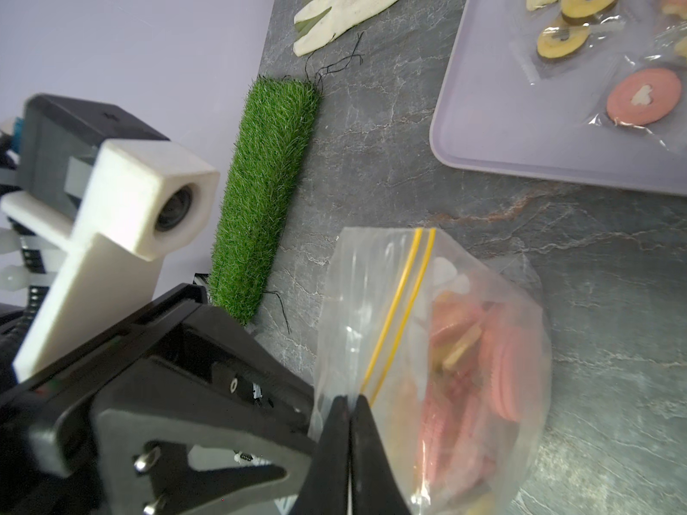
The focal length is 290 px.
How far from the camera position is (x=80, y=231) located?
86 millimetres

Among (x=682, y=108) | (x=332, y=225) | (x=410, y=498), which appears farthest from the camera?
(x=332, y=225)

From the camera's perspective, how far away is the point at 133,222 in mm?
80

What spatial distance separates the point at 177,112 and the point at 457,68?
48.6cm

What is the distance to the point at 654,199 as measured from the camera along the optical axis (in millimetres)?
169

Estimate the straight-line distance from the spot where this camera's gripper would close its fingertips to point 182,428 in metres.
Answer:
0.057

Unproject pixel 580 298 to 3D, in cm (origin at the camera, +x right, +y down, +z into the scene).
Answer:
(15.6, 2.5, 18.9)

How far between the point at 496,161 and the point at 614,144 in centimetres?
6.9

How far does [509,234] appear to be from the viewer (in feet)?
0.726

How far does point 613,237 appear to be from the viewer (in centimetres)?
18.0

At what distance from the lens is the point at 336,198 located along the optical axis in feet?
1.170

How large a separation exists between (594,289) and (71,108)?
27.2 centimetres

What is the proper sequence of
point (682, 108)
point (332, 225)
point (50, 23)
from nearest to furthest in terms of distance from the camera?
point (682, 108) < point (332, 225) < point (50, 23)

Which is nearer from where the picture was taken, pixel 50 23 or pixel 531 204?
pixel 531 204

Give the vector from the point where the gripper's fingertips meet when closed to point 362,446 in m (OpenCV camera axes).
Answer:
(0.003, -0.005, -0.024)

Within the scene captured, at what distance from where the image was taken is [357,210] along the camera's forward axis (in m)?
0.330

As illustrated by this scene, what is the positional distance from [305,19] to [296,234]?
301 millimetres

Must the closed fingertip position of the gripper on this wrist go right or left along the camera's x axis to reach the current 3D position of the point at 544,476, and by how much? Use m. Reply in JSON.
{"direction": "right", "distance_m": 0.133}

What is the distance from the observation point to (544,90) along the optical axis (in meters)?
0.208

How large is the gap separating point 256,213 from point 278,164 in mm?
70

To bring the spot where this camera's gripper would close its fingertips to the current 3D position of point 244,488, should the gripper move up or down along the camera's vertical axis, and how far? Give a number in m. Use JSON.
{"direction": "down", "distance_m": 0.035}

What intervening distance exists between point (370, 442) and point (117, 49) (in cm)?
61.9

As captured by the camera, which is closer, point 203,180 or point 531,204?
point 203,180

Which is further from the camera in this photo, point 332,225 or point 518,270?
point 332,225

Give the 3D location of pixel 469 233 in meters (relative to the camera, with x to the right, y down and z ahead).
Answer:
(0.106, -0.019, 0.242)

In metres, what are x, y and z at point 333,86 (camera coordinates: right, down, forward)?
(-0.013, -0.211, 0.377)

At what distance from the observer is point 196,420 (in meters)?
0.102
